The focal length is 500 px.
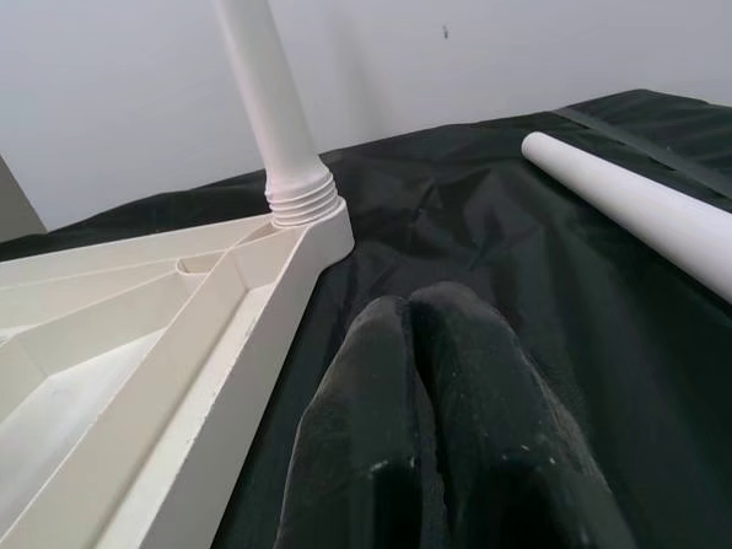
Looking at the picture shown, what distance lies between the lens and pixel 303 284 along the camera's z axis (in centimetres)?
32.1

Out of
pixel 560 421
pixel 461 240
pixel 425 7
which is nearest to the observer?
pixel 560 421

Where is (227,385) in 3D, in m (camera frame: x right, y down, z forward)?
(-0.061, 0.048, 0.218)

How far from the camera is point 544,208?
362mm

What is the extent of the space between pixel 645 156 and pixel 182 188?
1.606 ft

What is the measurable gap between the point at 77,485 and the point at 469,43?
1.624 ft

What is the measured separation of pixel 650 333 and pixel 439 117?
0.369 metres

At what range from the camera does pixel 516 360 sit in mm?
69

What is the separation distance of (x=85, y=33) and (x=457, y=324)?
2.018ft

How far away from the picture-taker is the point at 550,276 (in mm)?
286

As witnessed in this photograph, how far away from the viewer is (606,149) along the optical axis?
427 millimetres

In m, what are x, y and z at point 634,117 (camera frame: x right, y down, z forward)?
(0.270, -0.158, 0.486)

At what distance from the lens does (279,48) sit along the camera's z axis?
30.6 centimetres

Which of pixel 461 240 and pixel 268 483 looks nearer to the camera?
pixel 268 483

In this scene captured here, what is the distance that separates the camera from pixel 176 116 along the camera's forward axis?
55.7 centimetres

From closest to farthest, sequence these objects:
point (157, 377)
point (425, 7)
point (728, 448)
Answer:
point (728, 448)
point (157, 377)
point (425, 7)

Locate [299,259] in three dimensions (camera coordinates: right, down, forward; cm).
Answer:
(-4.3, -1.0, 31.6)

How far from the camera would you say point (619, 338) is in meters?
0.231

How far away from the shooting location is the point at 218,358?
29.1 centimetres

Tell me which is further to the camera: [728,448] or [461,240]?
[461,240]

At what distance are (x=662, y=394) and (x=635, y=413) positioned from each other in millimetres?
16

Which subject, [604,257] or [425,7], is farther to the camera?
[425,7]

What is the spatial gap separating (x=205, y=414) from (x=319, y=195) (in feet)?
0.591
